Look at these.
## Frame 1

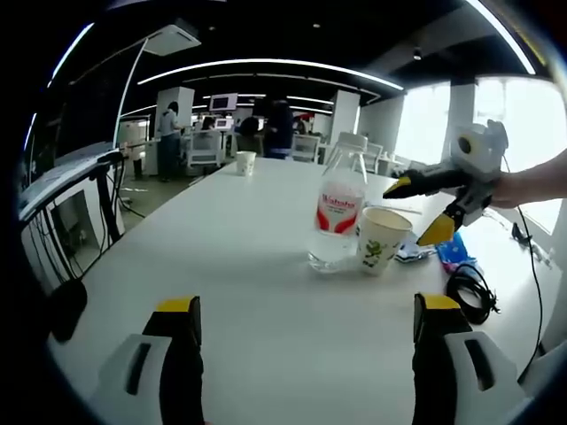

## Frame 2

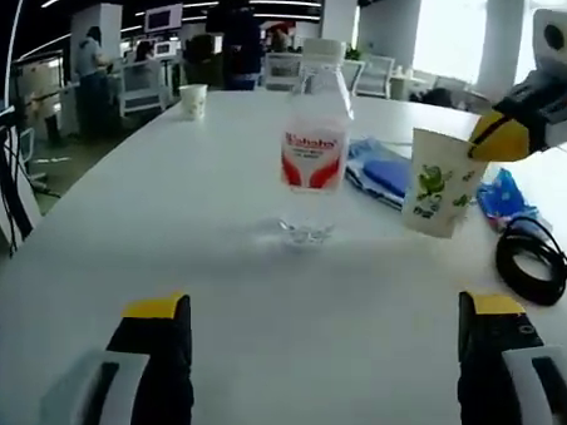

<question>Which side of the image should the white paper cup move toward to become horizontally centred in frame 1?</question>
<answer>Left.</answer>
